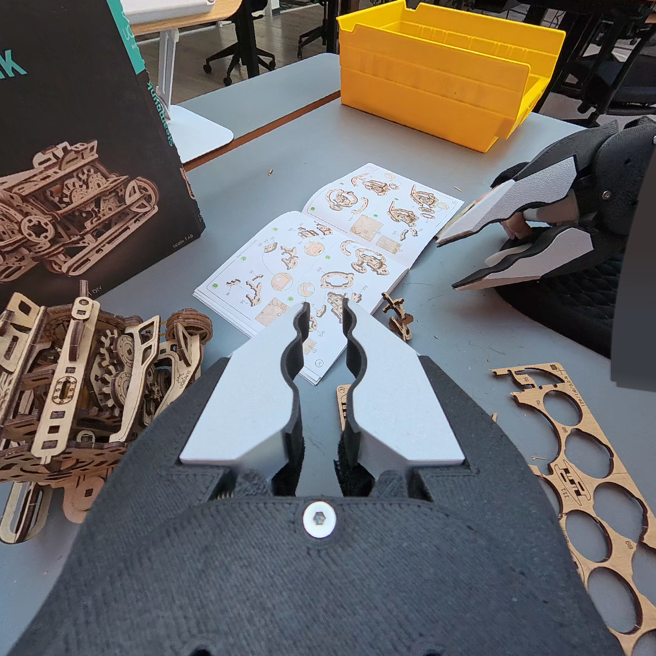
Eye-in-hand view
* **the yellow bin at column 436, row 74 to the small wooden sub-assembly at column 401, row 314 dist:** 37.4 cm
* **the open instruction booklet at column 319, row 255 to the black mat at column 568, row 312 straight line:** 22.2 cm
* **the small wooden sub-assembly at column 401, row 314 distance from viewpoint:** 23.6 cm
